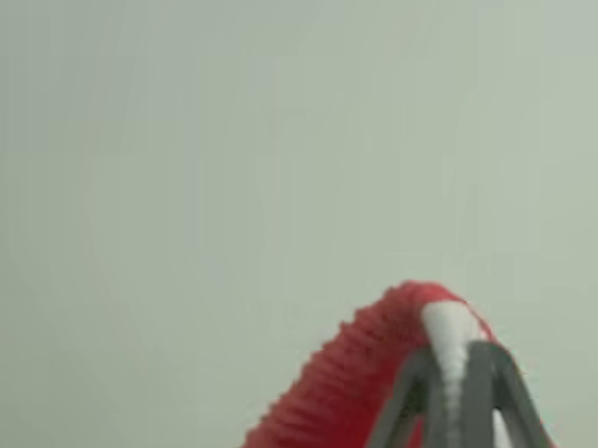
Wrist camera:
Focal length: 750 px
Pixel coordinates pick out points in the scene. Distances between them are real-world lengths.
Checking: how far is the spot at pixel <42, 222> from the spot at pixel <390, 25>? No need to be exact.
Around 26 cm, point to point.
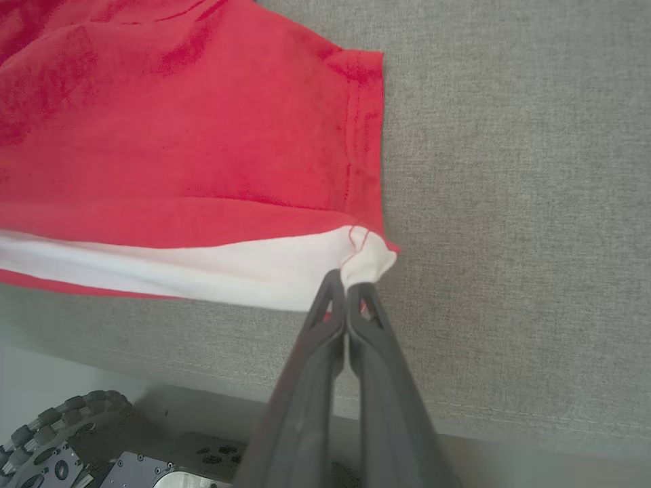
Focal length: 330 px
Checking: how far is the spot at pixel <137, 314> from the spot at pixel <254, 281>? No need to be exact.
Around 9 cm, point to point.
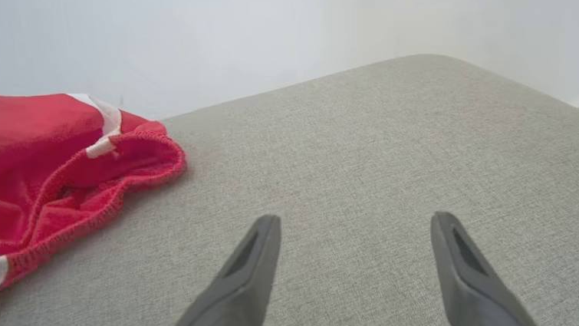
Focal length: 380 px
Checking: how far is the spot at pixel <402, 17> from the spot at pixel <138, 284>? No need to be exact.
Around 64 cm, point to point.
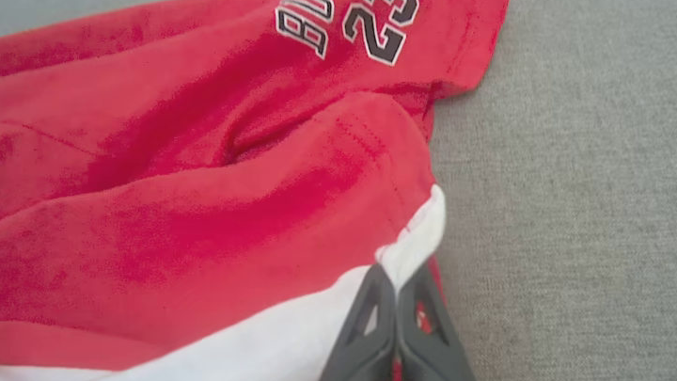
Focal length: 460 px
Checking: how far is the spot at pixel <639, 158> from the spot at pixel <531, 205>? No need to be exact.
Around 5 cm, point to point.
